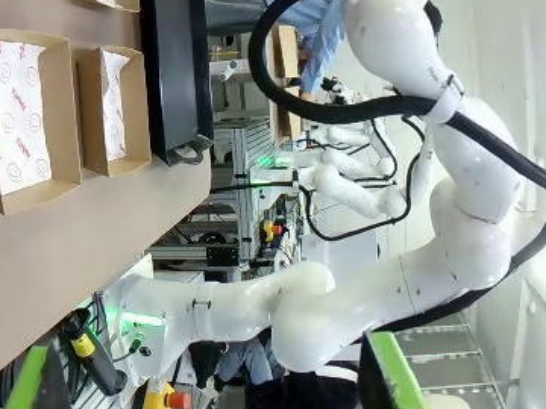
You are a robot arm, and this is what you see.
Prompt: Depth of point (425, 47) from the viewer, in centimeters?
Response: Close to 58.4 cm.

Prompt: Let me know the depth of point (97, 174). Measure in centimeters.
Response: Somewhere near 60.8 cm.

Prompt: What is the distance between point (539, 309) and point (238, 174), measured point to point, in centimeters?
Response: Looks like 269.6 cm.

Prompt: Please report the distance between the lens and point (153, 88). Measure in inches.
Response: Roughly 29.8 in.

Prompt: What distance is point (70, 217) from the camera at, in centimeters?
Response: Its depth is about 54.1 cm.

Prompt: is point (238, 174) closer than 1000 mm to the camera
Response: Nope

